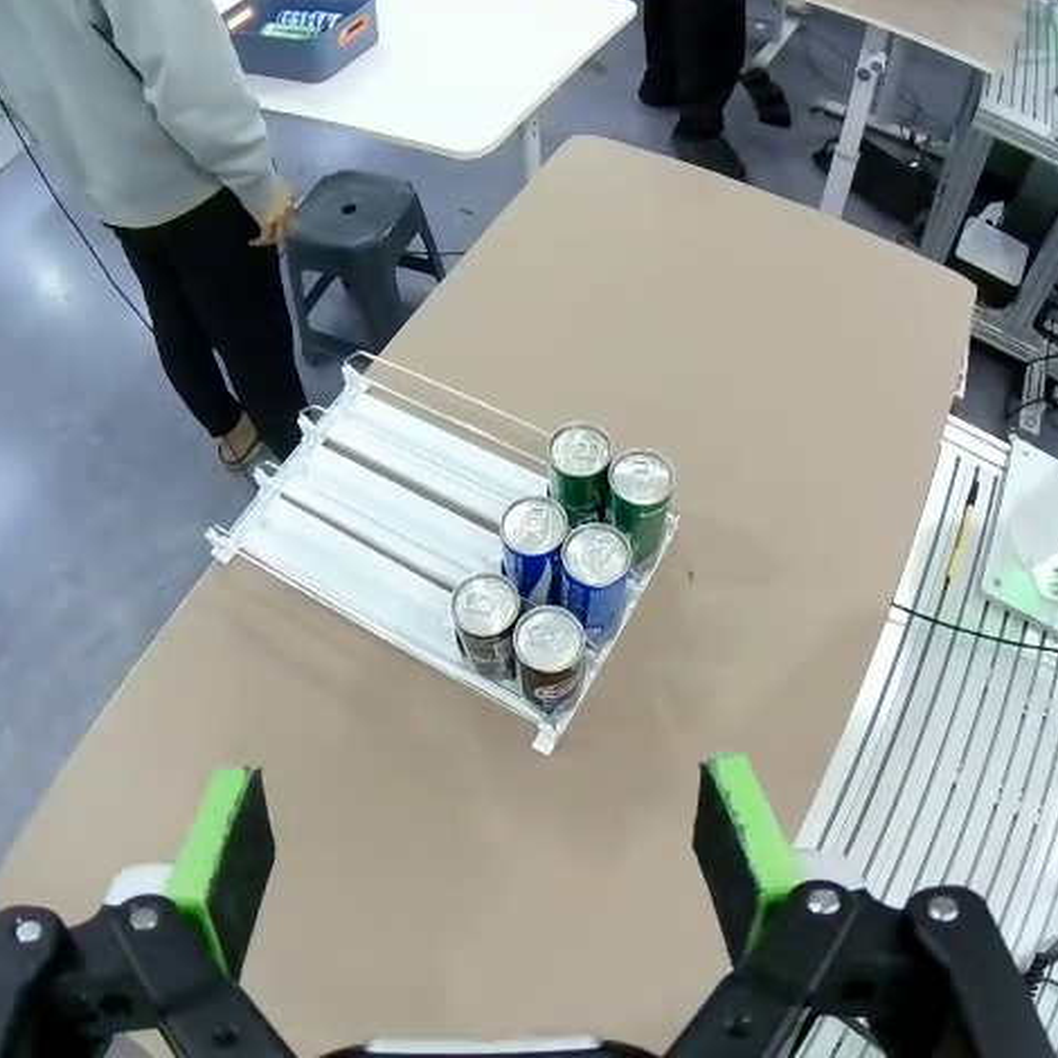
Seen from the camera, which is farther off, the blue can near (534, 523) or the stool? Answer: The stool.
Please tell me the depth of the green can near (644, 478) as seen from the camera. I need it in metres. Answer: Approx. 0.619 m.
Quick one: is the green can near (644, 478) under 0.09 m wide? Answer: Yes.
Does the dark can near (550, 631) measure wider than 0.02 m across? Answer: Yes.
